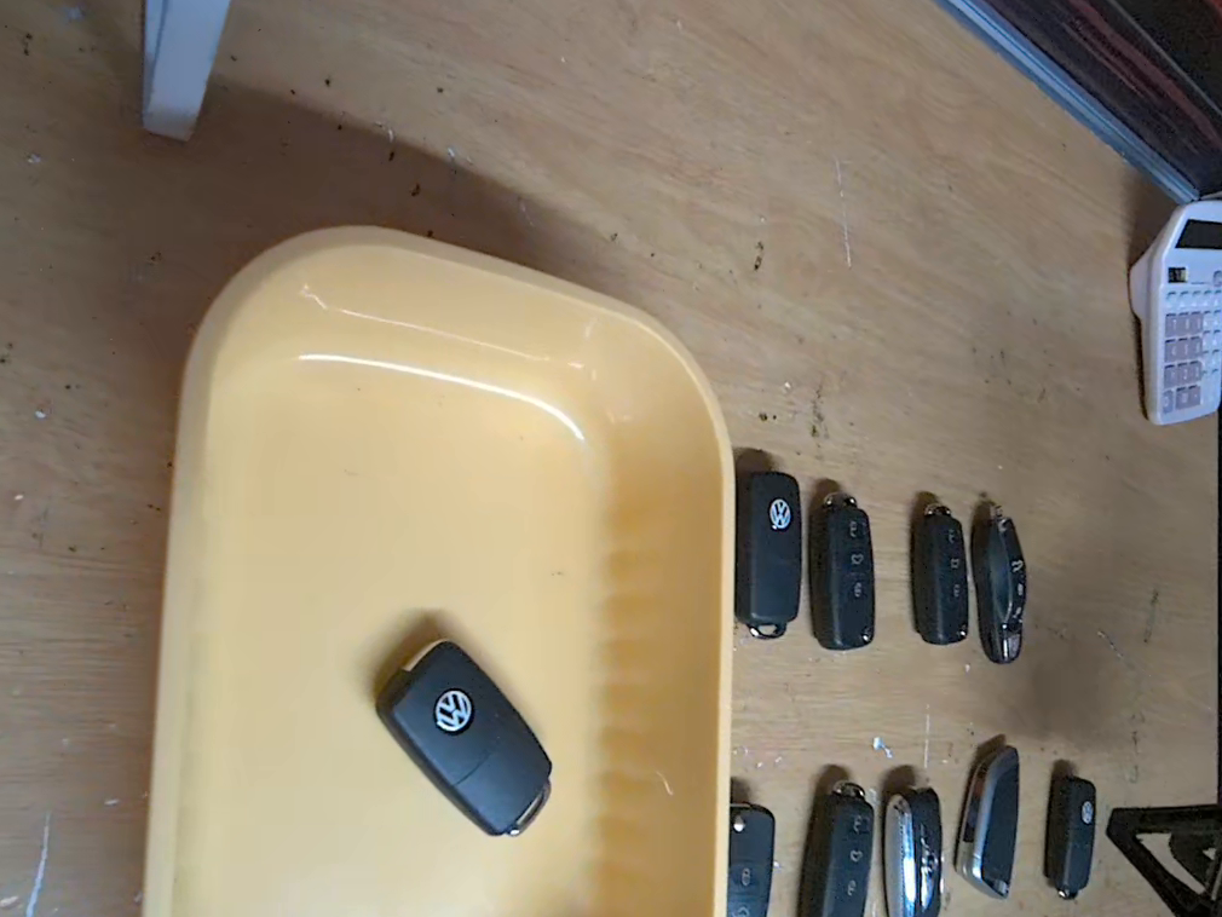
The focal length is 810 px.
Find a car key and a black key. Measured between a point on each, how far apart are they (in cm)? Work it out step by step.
Car key: pixel (444, 708), depth ≈ 26.2 cm
Black key: pixel (750, 824), depth ≈ 34.7 cm
Offset in the image plane ≈ 12.6 cm
Depth offset = 34.7 − 26.2 = 8.5 cm
Straight-line distance = √(offset in the image plane² + depth offset²) = √(12.6² + 8.5²) = 15.2 cm
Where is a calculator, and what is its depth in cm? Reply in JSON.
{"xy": [1179, 275], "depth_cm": 60.5}
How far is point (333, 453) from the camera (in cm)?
26.0
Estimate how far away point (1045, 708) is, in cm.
52.8
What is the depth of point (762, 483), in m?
0.362
